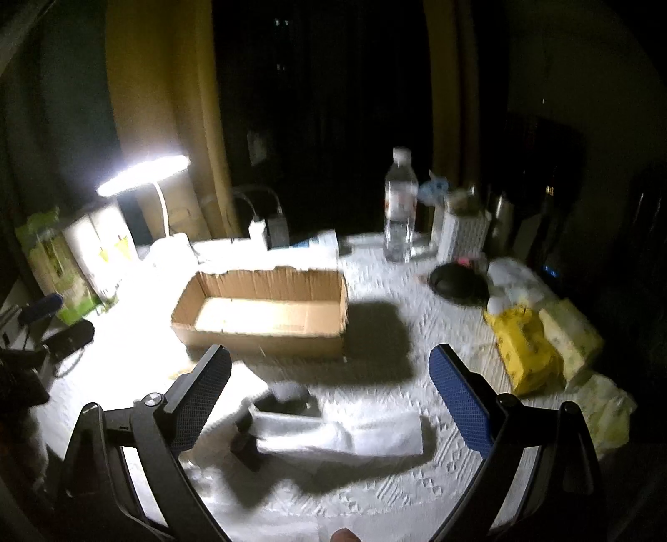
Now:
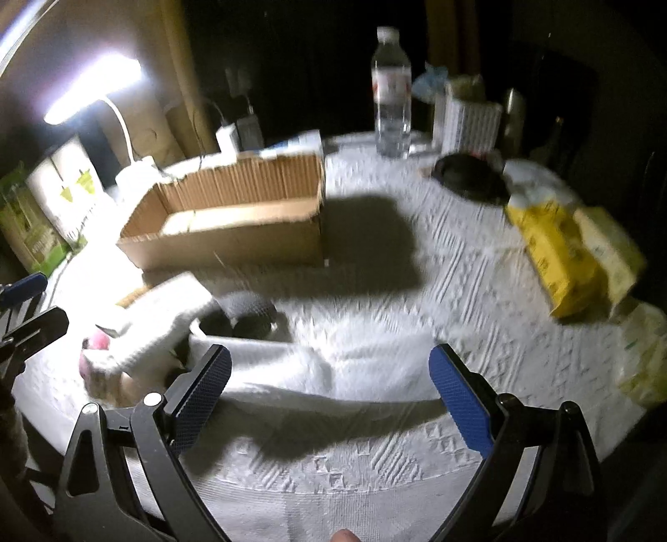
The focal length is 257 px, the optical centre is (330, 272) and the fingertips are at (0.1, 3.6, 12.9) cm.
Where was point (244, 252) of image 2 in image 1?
[285, 350]
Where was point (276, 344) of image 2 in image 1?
[313, 419]
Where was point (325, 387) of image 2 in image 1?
[348, 446]
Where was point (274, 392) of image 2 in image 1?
[315, 450]
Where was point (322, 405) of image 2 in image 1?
[344, 458]
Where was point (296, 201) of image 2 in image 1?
[320, 303]
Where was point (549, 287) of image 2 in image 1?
[510, 374]
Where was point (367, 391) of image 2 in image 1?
[374, 449]
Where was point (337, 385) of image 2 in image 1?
[355, 445]
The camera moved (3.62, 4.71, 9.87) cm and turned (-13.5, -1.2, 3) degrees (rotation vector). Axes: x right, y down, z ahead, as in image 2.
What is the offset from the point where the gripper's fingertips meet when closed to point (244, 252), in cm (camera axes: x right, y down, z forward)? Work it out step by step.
In image 1: (285, 350)
Lens distortion: small
Without the rotation = (285, 350) rotated by (13.5, 1.2, -3) degrees = (295, 289)
Parallax in x = 295 - 244 = 51 px
Pixels from centre = 295 - 330 = -35 px
Depth = (focal length · move right - pixels from centre · move ahead) / parallax = (257 · 3.62 - (-35) · 9.87) / 51 = (930.34 - (-345.45)) / 51 = 1275.79 / 51 = 25.0 cm
Right of the camera ≈ -8.7 cm
Down from the camera ≈ -2.1 cm
From the fingertips = (right, down, depth) - fingertips = (-8.7, -2.1, 25.0) - (0.1, 3.6, 12.9) = (-8.8, -5.7, 12.1) cm
Between the fingers? no
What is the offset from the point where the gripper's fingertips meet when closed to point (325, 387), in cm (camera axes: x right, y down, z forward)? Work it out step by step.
In image 1: (348, 446)
Lens distortion: too large to triangulate
Depth by eye ≈ 16.6 cm
Right of the camera ≈ -0.4 cm
Down from the camera ≈ 8.0 cm
From the fingertips = (right, down, depth) - fingertips = (-0.4, 8.0, 16.6) - (0.1, 3.6, 12.9) = (-0.5, 4.4, 3.7) cm
Between the fingers? no
